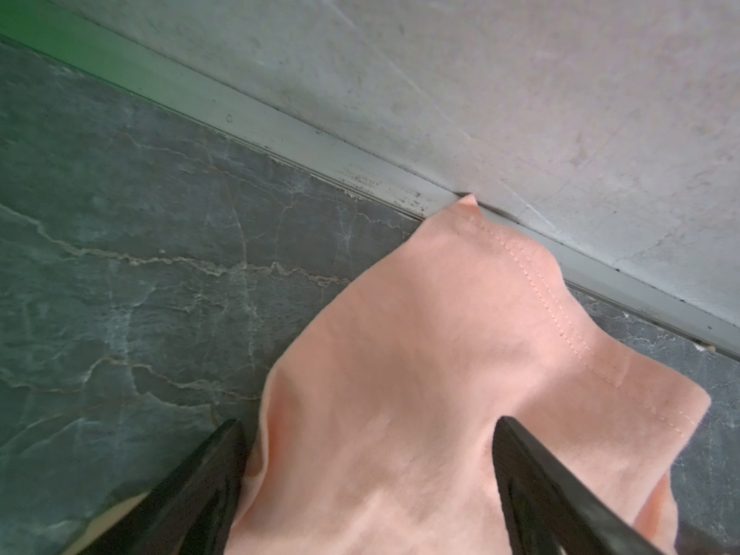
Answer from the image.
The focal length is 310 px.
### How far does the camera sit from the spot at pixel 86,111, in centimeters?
Around 9.6 centimeters.

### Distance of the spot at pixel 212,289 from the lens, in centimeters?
It's roughly 10.2 centimeters from the lens.

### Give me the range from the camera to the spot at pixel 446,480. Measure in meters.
Roughly 0.112 meters from the viewpoint.

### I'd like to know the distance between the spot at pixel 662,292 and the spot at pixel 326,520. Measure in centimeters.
About 24.1 centimeters apart.

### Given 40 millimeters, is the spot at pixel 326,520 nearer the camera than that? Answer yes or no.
no

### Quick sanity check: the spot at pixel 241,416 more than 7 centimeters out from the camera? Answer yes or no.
yes

